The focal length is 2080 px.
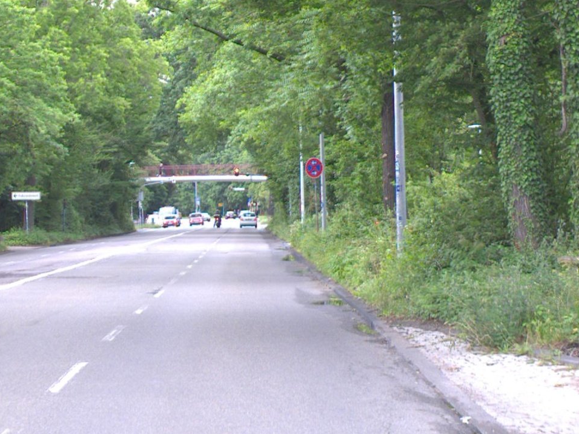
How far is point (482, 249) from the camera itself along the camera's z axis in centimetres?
2429

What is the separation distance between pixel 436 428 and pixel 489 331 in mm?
6128

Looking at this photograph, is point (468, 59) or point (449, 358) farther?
point (468, 59)

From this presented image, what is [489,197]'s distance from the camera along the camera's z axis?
2871cm

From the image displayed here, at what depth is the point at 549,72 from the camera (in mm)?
24826

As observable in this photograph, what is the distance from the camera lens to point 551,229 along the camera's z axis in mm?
22848

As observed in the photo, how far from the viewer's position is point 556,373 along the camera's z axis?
55.3 ft

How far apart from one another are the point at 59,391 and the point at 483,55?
8.66m

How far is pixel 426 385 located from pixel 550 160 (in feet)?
22.3

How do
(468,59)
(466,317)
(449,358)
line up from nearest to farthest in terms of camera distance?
(449,358) → (466,317) → (468,59)

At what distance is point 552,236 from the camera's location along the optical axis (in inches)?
899

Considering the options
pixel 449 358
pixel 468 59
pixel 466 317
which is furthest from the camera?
pixel 468 59

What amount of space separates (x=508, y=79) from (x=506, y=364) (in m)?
7.70

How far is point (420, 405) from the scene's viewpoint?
1509 centimetres

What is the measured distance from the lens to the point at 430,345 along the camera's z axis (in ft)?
67.6

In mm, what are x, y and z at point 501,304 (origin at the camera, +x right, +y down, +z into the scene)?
(2086, 854, 20478)

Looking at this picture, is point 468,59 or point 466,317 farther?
point 468,59

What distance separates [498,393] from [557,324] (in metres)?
3.28

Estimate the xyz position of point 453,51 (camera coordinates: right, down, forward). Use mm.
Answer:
(1940, -1935, 24562)

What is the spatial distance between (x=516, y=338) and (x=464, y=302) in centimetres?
272

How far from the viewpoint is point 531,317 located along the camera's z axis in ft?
64.0

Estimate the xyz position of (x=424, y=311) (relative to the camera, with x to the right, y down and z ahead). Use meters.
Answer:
(1.60, 1.11, 24.58)

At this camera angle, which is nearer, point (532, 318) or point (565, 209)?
point (532, 318)
